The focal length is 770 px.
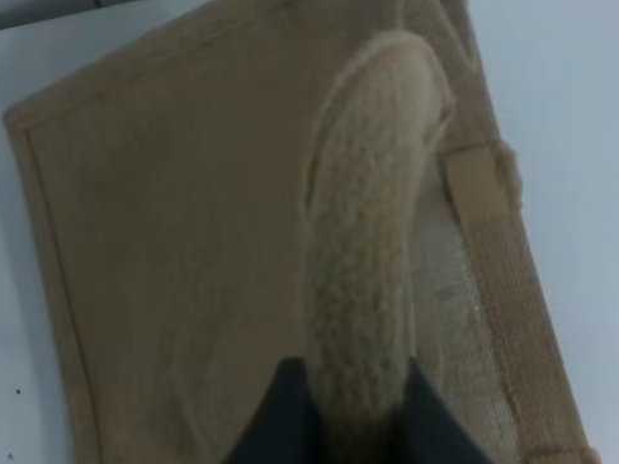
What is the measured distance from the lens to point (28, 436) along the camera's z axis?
421mm

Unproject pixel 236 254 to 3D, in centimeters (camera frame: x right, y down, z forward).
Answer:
(-3.7, 1.1, 39.2)

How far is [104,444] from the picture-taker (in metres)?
0.41

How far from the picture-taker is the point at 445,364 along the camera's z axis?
0.37m

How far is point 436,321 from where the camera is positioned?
1.231ft

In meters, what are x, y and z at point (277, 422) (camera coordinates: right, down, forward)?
(-0.004, 0.024, 0.098)

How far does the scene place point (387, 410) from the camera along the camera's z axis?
10.1cm

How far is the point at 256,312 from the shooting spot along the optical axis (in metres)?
0.39

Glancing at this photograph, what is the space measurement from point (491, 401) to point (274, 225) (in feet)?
0.45

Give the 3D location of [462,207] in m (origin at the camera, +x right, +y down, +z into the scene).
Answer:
(0.077, -0.012, 0.386)

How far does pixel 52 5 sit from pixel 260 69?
0.16m

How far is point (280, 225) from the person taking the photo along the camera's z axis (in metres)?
0.39

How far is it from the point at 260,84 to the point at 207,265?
9.7 centimetres

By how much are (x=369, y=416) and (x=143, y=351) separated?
32.3 cm

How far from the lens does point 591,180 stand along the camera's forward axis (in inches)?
15.90

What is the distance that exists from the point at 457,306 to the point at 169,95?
7.31 inches

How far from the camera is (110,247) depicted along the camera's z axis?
41.3 centimetres

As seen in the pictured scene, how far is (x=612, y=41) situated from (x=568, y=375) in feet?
0.60
